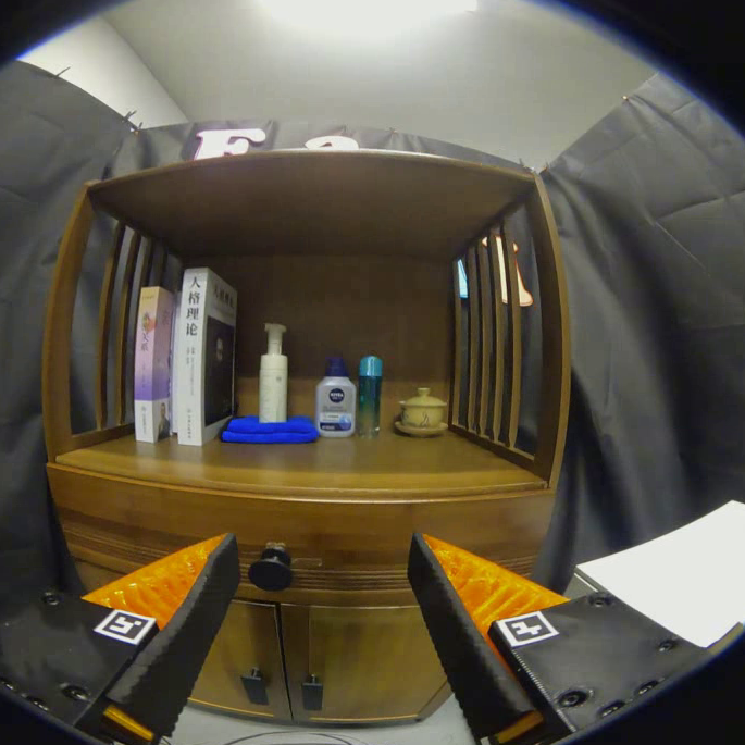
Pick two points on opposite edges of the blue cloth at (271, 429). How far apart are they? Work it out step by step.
Real size ≈ 12.9 cm
Edge pixels: (224, 429), (315, 429)
Apparent size = 315 - 224 = 91 px
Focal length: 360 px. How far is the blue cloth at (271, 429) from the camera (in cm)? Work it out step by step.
Distance = focal length * real size / apparent size = 360 * 12.9 / 91 = 51.0 cm
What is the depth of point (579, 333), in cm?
92.2
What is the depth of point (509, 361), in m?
0.41
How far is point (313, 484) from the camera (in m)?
0.32
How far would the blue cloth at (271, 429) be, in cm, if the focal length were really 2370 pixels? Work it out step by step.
Distance = focal length * real size / apparent size = 2370 * 12.9 / 91 = 336.0 cm
